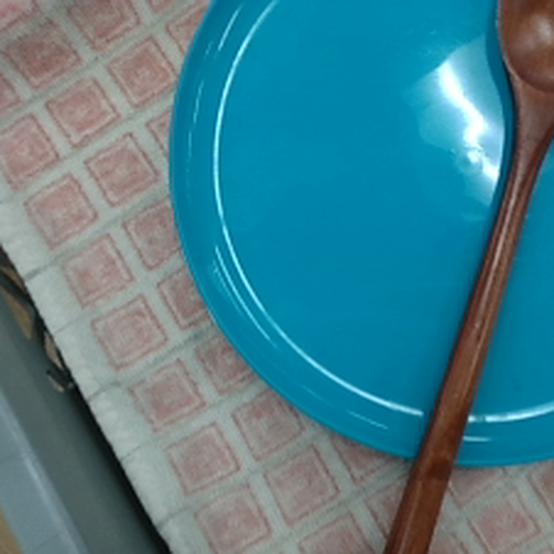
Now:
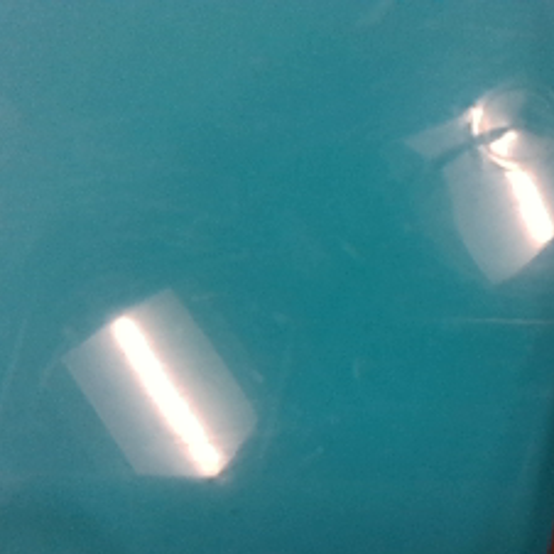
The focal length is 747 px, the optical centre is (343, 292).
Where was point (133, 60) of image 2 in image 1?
[329, 123]
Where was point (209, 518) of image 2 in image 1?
[353, 291]
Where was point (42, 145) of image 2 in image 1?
[294, 154]
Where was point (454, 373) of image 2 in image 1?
[441, 247]
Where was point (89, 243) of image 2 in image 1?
[311, 192]
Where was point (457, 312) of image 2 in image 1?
[443, 226]
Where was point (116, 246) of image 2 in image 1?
[321, 194]
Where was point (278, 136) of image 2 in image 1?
[382, 156]
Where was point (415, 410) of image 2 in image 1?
[426, 259]
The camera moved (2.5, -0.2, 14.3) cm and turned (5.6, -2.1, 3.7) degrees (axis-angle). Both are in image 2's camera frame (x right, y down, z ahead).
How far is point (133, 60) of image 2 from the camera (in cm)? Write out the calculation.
Match in image 1: (329, 123)
Lens distortion: small
With the camera's turn undone = (329, 123) rotated by (-5.6, 2.1, -3.7) degrees = (348, 199)
Disparity in x = 348 − 133 = 215 px
Pixels from centre = 348 − 343 = 5 px
Depth = (focal length × move right − pixels from centre × move ahead) / disparity = (747 × 2.5 − 5 × 14.3) / 215 = (1867.5 − 71.5) / 215 = 1796 / 215 = 8.4 cm
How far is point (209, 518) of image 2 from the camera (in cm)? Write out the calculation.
Match in image 1: (353, 291)
Lens distortion: small
With the camera's turn undone = (353, 291) rotated by (-5.6, 2.1, -3.7) degrees = (383, 363)
Disparity in x = 383 − 209 = 174 px
Pixels from centre = 383 − 343 = 40 px
Depth = (focal length × move right − pixels from centre × move ahead) / disparity = (747 × 2.5 − 40 × 14.3) / 174 = (1867.5 − 572) / 174 = 1295.5 / 174 = 7.4 cm
